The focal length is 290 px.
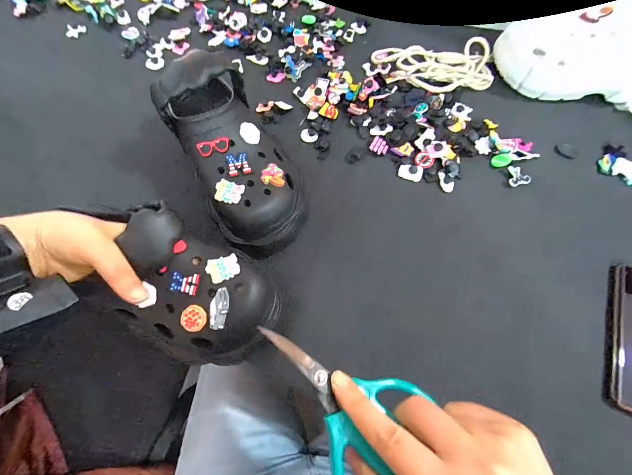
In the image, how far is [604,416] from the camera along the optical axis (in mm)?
327

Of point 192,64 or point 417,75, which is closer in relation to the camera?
point 192,64

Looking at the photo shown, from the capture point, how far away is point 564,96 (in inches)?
17.60

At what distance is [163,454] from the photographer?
565 millimetres

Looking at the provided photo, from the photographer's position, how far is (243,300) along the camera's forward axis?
0.852 ft

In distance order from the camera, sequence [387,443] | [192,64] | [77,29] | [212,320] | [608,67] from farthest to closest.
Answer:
[77,29] → [608,67] → [192,64] → [212,320] → [387,443]

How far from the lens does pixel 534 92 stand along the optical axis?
44.7 cm

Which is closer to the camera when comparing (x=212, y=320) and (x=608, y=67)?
(x=212, y=320)

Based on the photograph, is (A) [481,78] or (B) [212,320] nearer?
(B) [212,320]

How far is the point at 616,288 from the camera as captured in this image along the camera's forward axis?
33.3 centimetres

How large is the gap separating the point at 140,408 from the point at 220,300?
517 mm

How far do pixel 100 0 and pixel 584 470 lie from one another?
0.992 m

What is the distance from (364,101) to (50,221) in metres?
0.397

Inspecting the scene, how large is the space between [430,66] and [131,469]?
2.887 ft

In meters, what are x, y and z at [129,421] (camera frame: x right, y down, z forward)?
(-0.364, 0.358, 0.573)

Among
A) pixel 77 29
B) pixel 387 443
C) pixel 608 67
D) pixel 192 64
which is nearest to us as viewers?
pixel 387 443

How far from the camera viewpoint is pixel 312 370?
0.619 feet

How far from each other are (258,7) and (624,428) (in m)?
0.784

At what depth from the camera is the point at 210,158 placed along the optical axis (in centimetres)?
30.1

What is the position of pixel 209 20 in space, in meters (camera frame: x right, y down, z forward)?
(-0.179, -0.365, 0.493)

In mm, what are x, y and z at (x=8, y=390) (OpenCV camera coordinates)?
(-592, 293, 564)

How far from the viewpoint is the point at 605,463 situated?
33.1 centimetres

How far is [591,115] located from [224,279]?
582 mm
